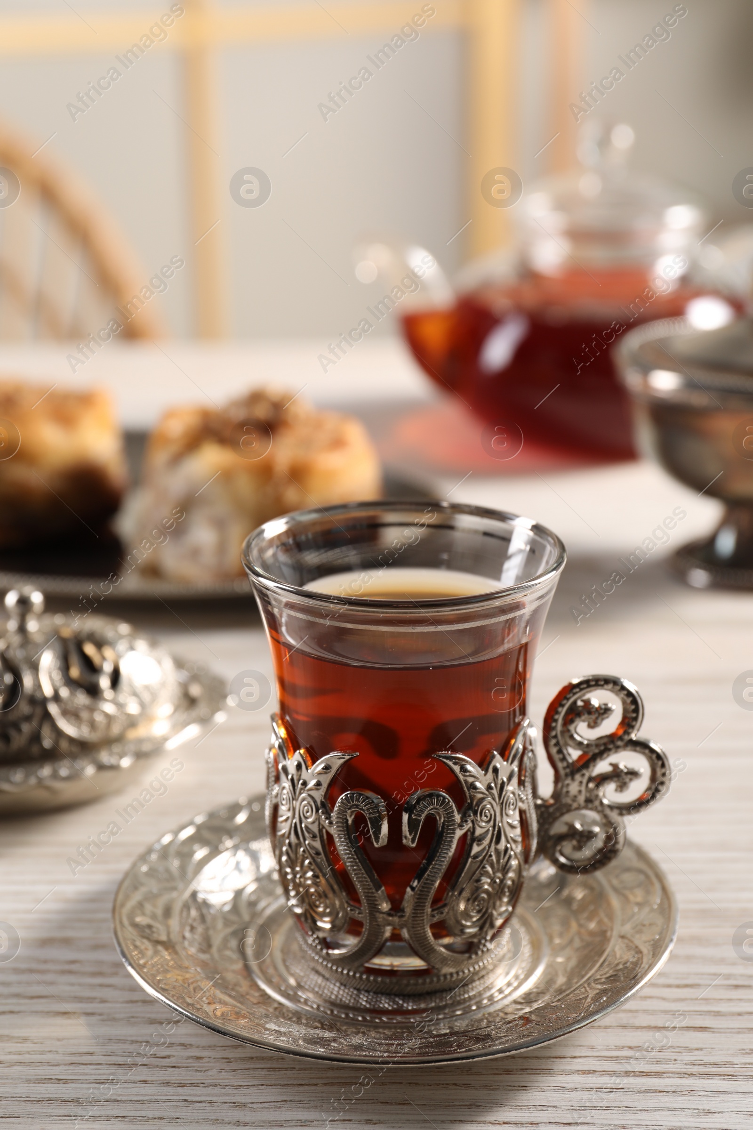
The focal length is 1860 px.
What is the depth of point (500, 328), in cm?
70.1
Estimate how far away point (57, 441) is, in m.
0.636
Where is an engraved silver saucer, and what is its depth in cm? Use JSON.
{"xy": [280, 1004], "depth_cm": 37.5}
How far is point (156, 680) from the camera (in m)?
0.474
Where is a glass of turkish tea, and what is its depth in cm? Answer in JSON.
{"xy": [400, 644], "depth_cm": 37.3}
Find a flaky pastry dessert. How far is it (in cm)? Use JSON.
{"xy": [241, 479], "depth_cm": 59.9}
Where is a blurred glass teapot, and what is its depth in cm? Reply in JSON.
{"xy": [559, 298], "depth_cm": 70.6}
